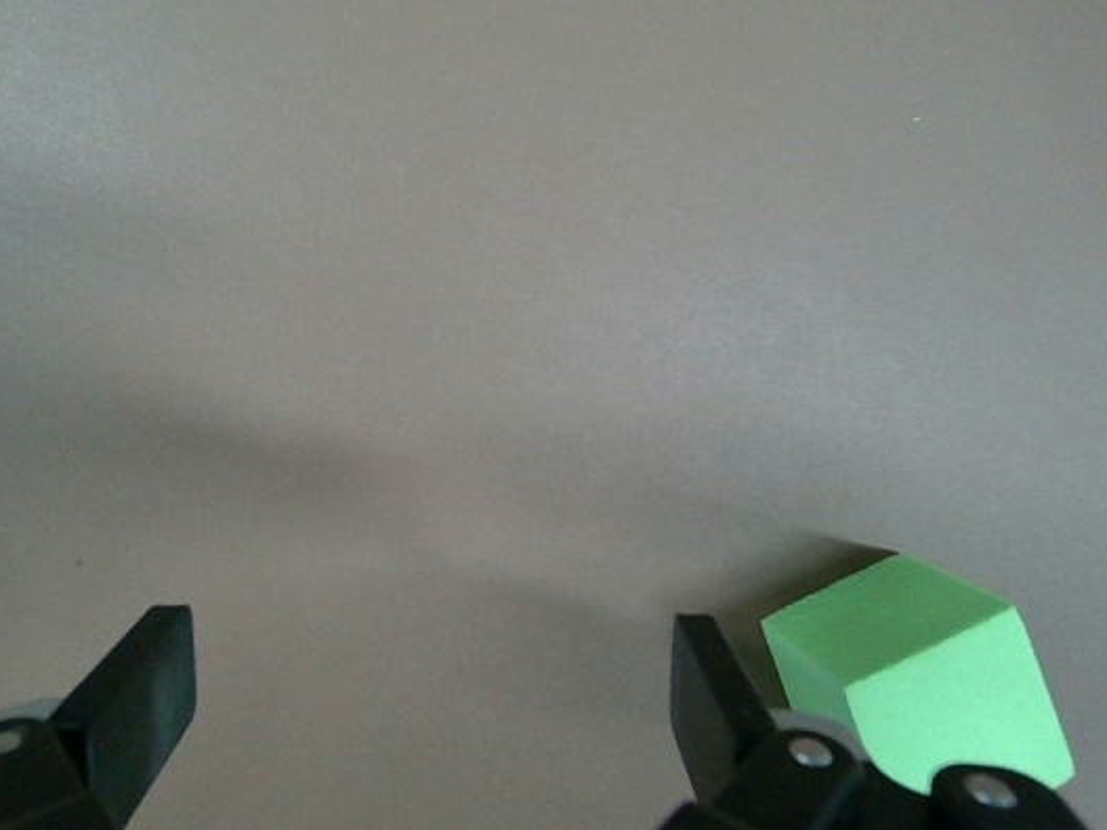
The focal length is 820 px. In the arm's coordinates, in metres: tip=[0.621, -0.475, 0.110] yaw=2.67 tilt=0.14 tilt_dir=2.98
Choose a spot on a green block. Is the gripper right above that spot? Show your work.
Green block: at (918, 692)
Spot straight below the gripper: (411, 513)
Gap right in the picture ≈ 0.148 m
Gap up in the picture ≈ -0.047 m
Picture right, in the arm's axes = (cos(yaw), sin(yaw)) = (cos(2.67), sin(2.67)) = (-0.891, 0.454)
Picture up, in the arm's axes = (-sin(yaw), cos(yaw)) = (-0.454, -0.891)
Move = gap right × picture right + gap up × picture up = 0.148 × (-0.891, 0.454) + (-0.047) × (-0.454, -0.891) = (-0.111, 0.109) m
Goal = tip + move = (0.621, -0.475) + (-0.111, 0.109) = (0.510, -0.366) m
Distance to move = √((-0.111)² + 0.109²) = 0.156 m
Lined up (within 0.02 m)? 0.156 ≥ 0.02, so no
